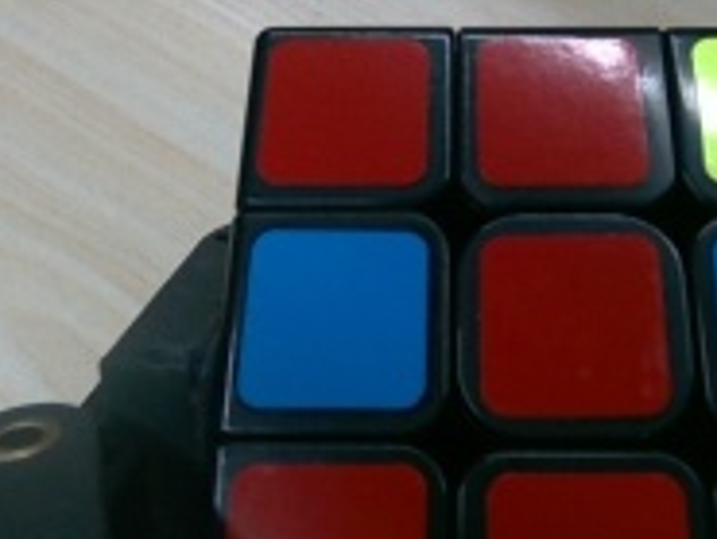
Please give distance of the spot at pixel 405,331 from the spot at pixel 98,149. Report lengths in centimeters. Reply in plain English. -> A straight line from the spot at pixel 405,331 to the spot at pixel 98,149 would be 11.9cm long.
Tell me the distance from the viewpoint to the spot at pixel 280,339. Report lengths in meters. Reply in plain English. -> From the viewpoint of this photo, the spot at pixel 280,339 is 0.074m away.
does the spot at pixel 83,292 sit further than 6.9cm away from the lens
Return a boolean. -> true
